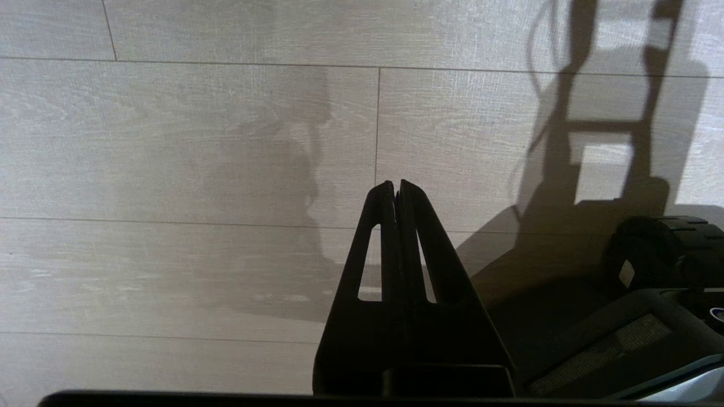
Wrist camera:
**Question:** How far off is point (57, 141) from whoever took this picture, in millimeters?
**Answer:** 436

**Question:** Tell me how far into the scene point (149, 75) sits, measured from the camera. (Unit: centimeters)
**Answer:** 40.1

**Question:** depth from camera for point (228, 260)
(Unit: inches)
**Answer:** 19.6

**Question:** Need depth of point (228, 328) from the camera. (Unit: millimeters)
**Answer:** 547

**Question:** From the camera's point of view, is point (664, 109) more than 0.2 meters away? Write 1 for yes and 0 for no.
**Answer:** 1

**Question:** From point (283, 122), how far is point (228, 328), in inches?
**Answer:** 12.8

